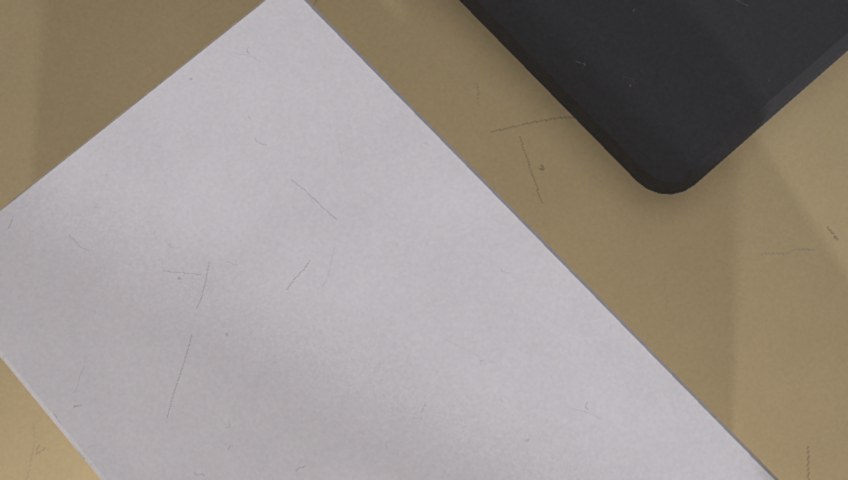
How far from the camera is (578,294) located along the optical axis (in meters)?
0.206

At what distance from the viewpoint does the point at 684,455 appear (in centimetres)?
19.8

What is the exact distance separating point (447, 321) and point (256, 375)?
34 millimetres

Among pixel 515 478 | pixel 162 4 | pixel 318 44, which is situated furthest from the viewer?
pixel 162 4

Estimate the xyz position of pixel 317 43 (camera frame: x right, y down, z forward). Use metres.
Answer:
(-0.020, -0.037, 0.220)

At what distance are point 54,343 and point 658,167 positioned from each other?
0.131m

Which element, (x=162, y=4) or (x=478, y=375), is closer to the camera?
(x=478, y=375)

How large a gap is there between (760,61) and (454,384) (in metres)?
0.114

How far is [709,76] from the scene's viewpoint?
0.866 feet

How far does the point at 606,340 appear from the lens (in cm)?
20.4

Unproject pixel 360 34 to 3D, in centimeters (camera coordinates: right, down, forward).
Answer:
(-1.5, -4.9, 28.0)

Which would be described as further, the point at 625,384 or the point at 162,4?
the point at 162,4

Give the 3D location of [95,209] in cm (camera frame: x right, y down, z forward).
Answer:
(-5.9, -0.5, 21.1)

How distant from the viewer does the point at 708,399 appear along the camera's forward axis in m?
0.255

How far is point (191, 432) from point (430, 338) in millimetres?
43

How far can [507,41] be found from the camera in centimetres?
27.3

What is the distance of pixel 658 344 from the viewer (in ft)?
0.849

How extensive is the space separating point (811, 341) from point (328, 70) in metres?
0.123

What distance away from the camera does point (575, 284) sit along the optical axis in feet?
0.678

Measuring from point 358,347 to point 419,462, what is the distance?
22mm

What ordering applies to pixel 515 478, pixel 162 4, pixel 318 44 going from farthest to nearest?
pixel 162 4 → pixel 318 44 → pixel 515 478

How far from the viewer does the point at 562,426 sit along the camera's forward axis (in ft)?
0.655
